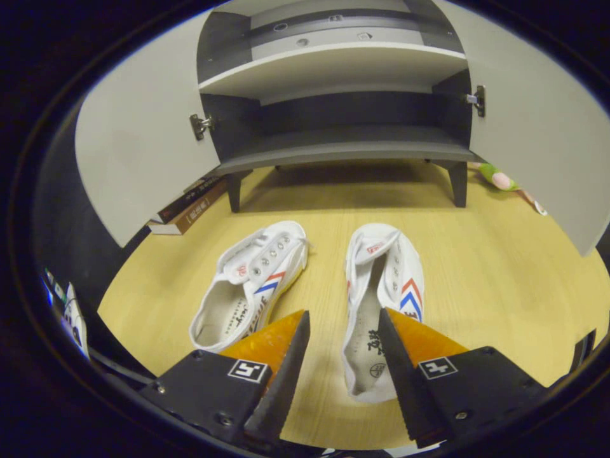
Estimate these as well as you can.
Question: Now determine: the spot at pixel (186,262) or the spot at pixel (484,341), which is farther from the camera?
Answer: The spot at pixel (186,262), I'd say.

Question: what is distance of the worktop seen at (501,274) to the camera
Answer: Close to 16.2cm.

Question: Which one's nearer, the spot at pixel (287,213) or the spot at pixel (398,380)?
Answer: The spot at pixel (398,380) is closest.

Question: Distance, the spot at pixel (186,262) to the worktop seen at (501,274)?
Answer: approx 49.4cm

Question: Which of the spot at pixel (182,215) and the spot at pixel (487,196) is the camera farther from?
Answer: Farther: the spot at pixel (182,215)

Question: I want to know how far the spot at pixel (342,177) is from the camera.
Answer: 44.3cm, roughly.

Question: How far apart, point to point, are the spot at pixel (182,215) and the spot at pixel (287,213)?
Answer: 25.1cm

Question: What's the spatial distance between the spot at pixel (487,196) and the spot at pixel (484,341)?
Answer: That's roughly 33.8cm.

